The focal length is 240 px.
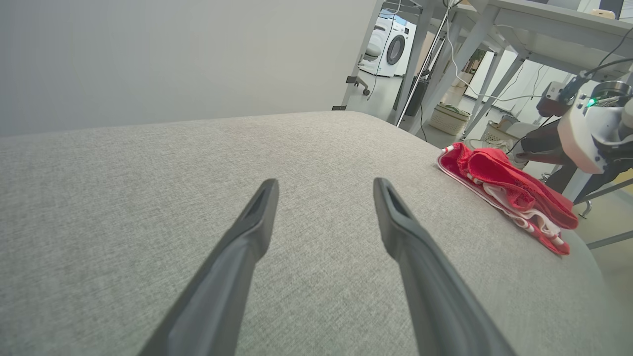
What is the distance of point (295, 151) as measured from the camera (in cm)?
27.8

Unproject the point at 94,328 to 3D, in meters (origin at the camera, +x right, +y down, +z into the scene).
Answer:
(-0.092, 0.066, 0.093)

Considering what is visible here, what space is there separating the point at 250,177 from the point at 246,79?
1.279 feet

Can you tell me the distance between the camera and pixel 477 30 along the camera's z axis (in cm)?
81.4

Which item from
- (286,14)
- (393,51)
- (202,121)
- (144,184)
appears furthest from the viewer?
(393,51)

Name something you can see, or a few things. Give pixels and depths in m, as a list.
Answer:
- garment (504, 193): 0.298 m

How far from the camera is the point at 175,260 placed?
12.9 centimetres

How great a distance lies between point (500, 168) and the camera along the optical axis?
30.1 cm

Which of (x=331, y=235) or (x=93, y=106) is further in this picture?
(x=93, y=106)

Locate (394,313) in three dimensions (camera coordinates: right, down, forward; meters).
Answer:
(0.046, 0.085, 0.141)

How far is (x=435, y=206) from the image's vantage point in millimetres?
261

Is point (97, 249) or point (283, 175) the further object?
point (283, 175)

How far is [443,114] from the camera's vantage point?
161.3cm

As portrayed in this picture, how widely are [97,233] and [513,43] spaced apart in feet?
4.69

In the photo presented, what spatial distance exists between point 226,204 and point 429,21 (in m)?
1.15

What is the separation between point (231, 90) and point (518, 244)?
21.46 inches

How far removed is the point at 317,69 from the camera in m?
0.64

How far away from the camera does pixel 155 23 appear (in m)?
0.38
